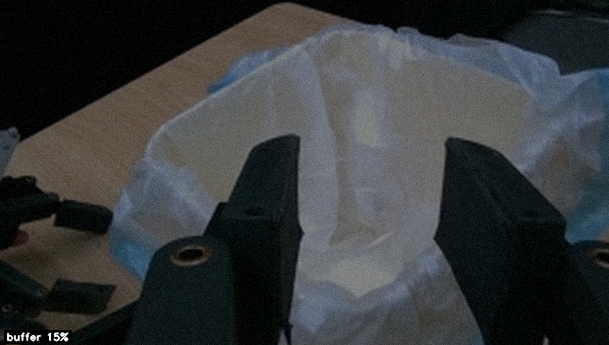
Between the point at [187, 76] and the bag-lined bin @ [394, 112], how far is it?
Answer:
350 mm.
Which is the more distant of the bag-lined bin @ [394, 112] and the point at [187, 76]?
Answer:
The point at [187, 76].
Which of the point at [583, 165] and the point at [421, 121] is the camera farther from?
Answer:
The point at [421, 121].
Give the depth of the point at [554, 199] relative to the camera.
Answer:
213 mm.
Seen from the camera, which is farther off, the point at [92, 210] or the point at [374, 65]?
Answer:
The point at [92, 210].
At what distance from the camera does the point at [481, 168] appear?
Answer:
88 mm.
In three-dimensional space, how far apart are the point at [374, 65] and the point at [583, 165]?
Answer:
135 mm.
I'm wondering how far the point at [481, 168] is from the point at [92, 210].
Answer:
365 mm.
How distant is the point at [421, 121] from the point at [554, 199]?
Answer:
93 mm.
